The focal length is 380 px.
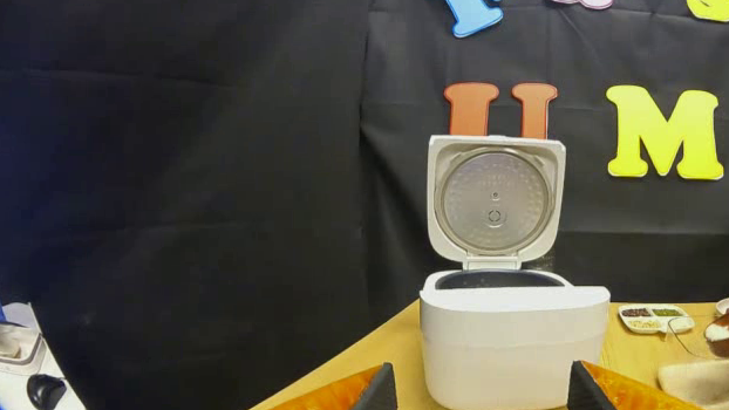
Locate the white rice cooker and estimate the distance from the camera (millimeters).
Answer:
(511, 341), 349 millimeters

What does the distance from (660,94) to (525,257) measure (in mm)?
724

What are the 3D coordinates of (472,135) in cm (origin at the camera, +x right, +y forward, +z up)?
(29.9, 100.4, 22.6)

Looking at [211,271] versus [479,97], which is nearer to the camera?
[211,271]

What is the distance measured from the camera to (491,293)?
392 millimetres

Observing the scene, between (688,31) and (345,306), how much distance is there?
4.659ft

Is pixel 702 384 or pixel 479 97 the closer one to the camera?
pixel 702 384

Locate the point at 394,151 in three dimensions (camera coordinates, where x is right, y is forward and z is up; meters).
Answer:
(0.083, 1.073, 0.174)

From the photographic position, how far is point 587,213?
0.86 metres

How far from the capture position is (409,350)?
599 mm

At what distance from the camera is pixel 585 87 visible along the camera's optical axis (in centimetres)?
86.1

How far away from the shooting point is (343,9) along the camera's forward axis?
99.9 cm

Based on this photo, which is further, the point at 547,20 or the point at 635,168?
the point at 547,20

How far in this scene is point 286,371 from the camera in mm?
914

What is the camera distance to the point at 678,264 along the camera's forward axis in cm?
72.0

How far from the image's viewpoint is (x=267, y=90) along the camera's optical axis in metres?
0.87

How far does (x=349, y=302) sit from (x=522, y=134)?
747mm

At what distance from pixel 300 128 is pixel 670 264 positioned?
1.08 m
